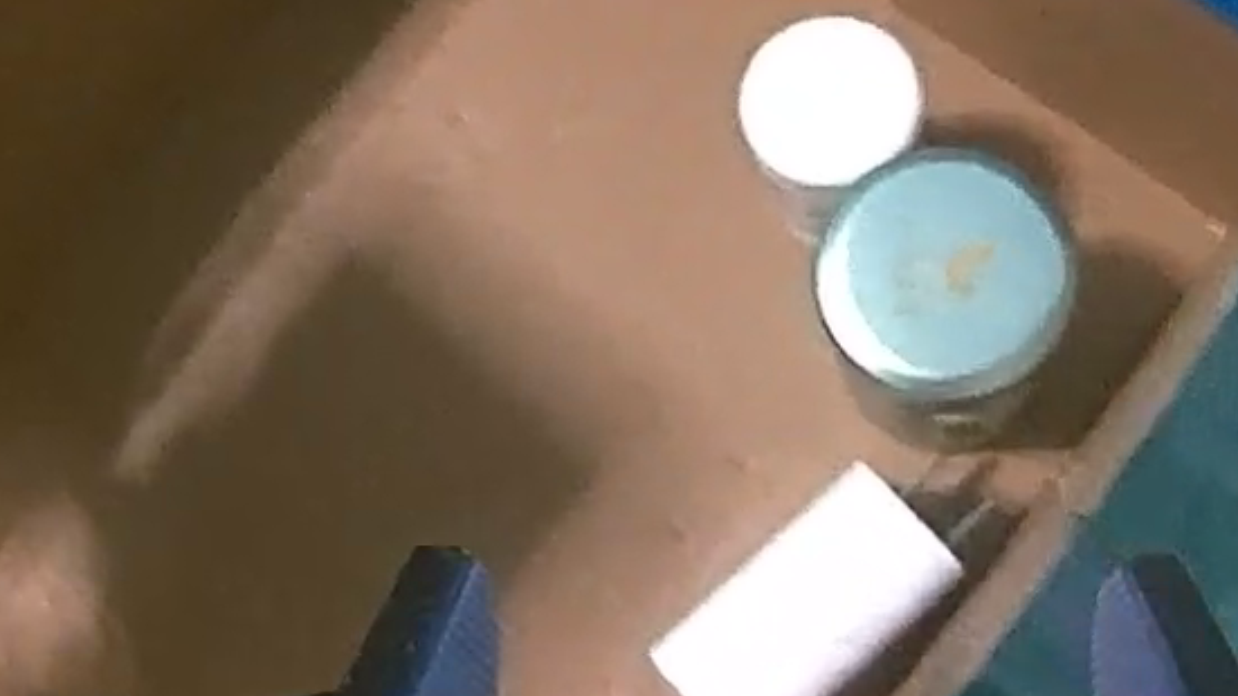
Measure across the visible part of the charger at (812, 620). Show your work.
True size ≈ 2.7 cm
Edge pixels: (753, 555), (863, 677)
Size in pixels = √((863 − 753)² + (677 − 555)²) = 164 px
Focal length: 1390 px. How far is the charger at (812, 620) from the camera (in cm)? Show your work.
Distance = focal length × true size / size in pixels = 1390 × 2.7 / 164 = 22.9 cm
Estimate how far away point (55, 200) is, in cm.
29.2
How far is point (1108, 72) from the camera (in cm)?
25.7
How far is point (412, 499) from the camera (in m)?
0.28
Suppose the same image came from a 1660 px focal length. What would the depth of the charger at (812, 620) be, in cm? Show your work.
Distance = focal length × true size / size in pixels = 1660 × 2.7 / 164 = 27.3 cm
